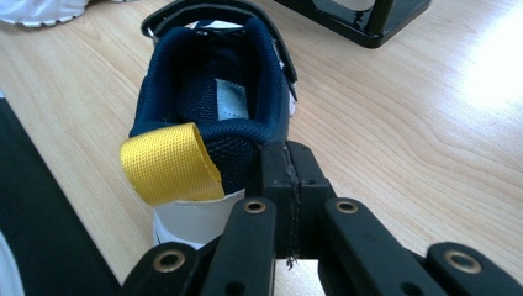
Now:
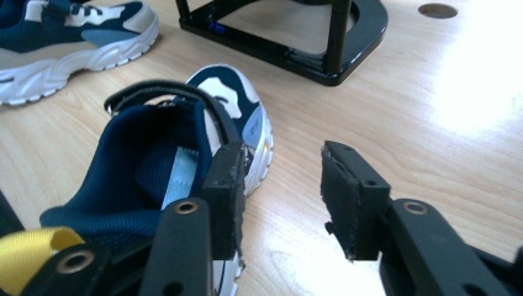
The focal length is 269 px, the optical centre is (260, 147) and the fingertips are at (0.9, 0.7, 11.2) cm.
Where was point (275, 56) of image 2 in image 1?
[313, 8]
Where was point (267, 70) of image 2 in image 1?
[301, 23]
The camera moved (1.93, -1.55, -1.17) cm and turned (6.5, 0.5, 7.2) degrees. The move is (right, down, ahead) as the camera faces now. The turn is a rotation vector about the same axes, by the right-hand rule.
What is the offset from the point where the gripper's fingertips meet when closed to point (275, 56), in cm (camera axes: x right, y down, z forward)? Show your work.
Same point in image 1: (313, 8)
Lens distortion: small
Corrected for the turn = (313, 8) rotated by (-6.5, -0.5, -7.2) degrees = (293, 40)
Disparity in x = 293 - 275 = 18 px
Pixels from centre = 293 - 260 = 33 px
Depth = (focal length * move right - pixels from centre * move ahead) / disparity = (269 * 1.93 - 33 * (-1.17)) / 18 = (519.17 - (-38.61)) / 18 = 557.78 / 18 = 31.0 cm
Right of the camera = (x - centre x) * depth / focal length = (275 - 260) * 31.0 / 269 = 1.7 cm
Down from the camera = (y - centre y) * depth / focal length = (56 - 147) * 31.0 / 269 = -10.5 cm
Offset = (right, down, depth) - fingertips = (1.7, -10.5, 31.0) - (0.9, 0.7, 11.2) = (0.8, -11.2, 19.8) cm
Would closing now pinch that exact spot? no
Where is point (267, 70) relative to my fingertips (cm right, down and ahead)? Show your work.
Same point in image 1: (301, 23)
Lens distortion: small
Corrected for the turn = (301, 23) rotated by (-6.5, -0.5, -7.2) degrees = (284, 55)
Disparity in x = 284 - 267 = 17 px
Pixels from centre = 284 - 260 = 24 px
Depth = (focal length * move right - pixels from centre * move ahead) / disparity = (269 * 1.93 - 24 * (-1.17)) / 17 = (519.17 - (-28.08)) / 17 = 547.25 / 17 = 32.2 cm
Right of the camera = (x - centre x) * depth / focal length = (267 - 260) * 32.2 / 269 = 0.8 cm
Down from the camera = (y - centre y) * depth / focal length = (70 - 147) * 32.2 / 269 = -9.2 cm
Offset = (right, down, depth) - fingertips = (0.8, -9.2, 32.2) - (0.9, 0.7, 11.2) = (-0.1, -9.9, 21.0) cm
Would closing now pinch that exact spot? no
